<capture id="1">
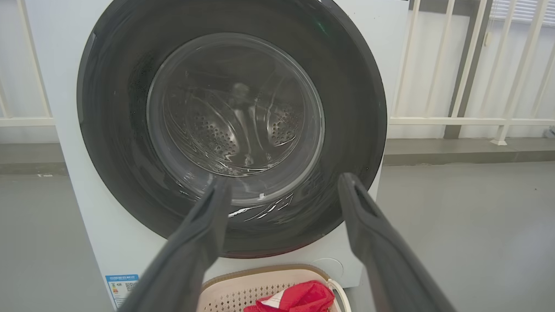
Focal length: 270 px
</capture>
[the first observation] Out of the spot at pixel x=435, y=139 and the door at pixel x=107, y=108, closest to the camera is the door at pixel x=107, y=108.
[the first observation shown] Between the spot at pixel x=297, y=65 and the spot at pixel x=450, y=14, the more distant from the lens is the spot at pixel x=450, y=14.
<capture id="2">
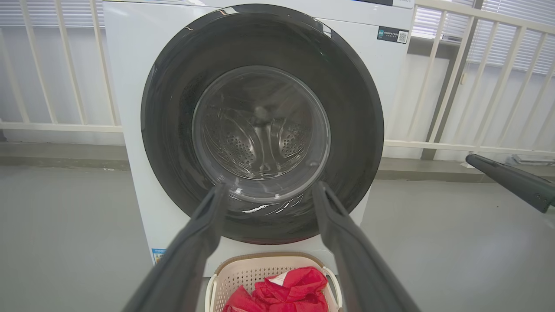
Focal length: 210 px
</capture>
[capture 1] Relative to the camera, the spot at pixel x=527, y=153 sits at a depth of 1539 mm.
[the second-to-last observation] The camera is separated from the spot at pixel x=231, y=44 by 442 mm.
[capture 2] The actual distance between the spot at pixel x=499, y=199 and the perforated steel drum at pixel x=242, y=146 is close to 1700 mm.
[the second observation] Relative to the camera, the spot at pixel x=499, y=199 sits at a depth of 1303 mm.
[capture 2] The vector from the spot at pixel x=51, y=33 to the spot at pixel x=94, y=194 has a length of 982 mm.
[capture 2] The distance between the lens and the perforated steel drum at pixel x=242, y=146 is 536 mm.
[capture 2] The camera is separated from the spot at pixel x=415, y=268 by 771 mm.
